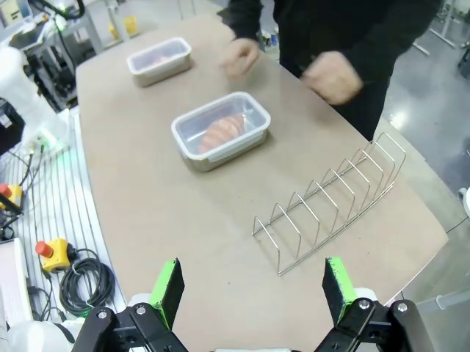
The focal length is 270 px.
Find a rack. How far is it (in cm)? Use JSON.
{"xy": [349, 188], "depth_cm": 46.6}
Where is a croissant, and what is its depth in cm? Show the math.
Pixel: (224, 130)
Edges: (201, 140), (243, 121)
Size in the image = sqrt((243 - 201)**2 + (140 - 121)**2) = 46 px
Physical size ~ 9.5 cm
Distance from the camera = focal length * physical size / size in the image = 270 * 9.5 / 46 = 55.8 cm
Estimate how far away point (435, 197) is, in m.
1.257
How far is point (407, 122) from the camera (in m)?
1.609
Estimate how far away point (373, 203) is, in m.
0.440
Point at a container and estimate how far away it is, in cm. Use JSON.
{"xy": [189, 127], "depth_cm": 56.4}
